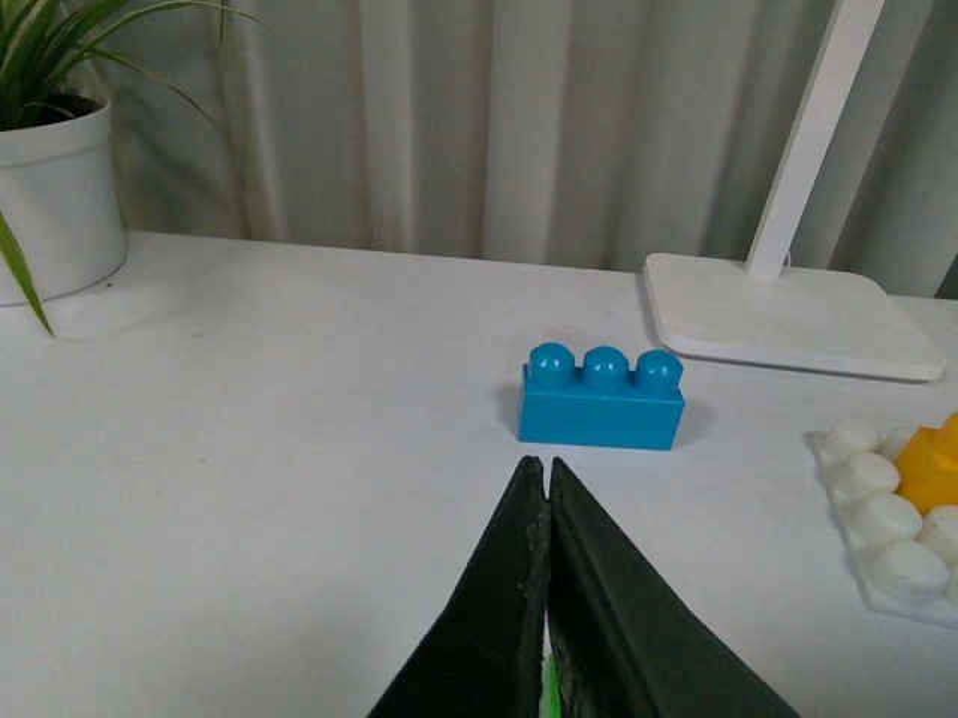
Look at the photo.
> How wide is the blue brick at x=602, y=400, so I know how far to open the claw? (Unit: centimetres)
6.3 cm or so.
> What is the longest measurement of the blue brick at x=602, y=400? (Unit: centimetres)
It comes to about 9.6 cm.
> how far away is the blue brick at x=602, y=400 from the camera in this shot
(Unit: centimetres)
Roughly 35.0 cm from the viewpoint.
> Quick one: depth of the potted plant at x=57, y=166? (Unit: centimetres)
The potted plant at x=57, y=166 sits about 44.2 cm away.
